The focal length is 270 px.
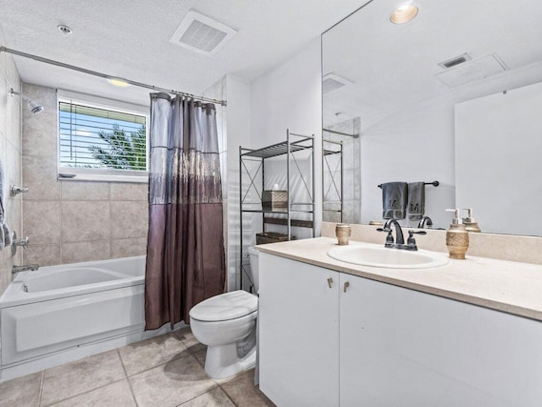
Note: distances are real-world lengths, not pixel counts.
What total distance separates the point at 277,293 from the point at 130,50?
6.44 feet

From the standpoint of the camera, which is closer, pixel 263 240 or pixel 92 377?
pixel 92 377

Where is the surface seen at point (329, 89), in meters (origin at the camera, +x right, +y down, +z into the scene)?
(0.39, -0.76, 1.83)

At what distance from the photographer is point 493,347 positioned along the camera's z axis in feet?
2.25

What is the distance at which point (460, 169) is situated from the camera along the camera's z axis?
1.24m

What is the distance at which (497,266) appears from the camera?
1.03 m

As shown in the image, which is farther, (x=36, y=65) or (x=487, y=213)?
(x=36, y=65)

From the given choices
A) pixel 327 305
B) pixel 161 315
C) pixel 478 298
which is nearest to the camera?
pixel 478 298

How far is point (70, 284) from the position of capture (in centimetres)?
240

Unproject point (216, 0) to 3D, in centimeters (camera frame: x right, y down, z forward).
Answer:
(-30, -112, 151)

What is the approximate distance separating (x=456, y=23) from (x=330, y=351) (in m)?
1.55

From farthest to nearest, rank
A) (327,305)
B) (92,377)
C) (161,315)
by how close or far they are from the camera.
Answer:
(161,315) → (92,377) → (327,305)

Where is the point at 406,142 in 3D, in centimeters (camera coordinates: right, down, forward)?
(71, -32, 145)

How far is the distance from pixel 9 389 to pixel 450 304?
2.26 meters

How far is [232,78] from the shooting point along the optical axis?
94.3 inches

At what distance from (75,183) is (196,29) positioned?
72.4 inches

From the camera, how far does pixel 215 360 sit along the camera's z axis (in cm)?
165

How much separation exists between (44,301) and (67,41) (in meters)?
1.73

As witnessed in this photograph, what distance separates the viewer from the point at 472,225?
1.22 metres

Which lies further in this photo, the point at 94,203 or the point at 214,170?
the point at 94,203

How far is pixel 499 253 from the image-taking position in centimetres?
114

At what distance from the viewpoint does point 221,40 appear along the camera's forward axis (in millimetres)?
1860

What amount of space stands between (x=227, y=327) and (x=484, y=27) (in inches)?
75.8
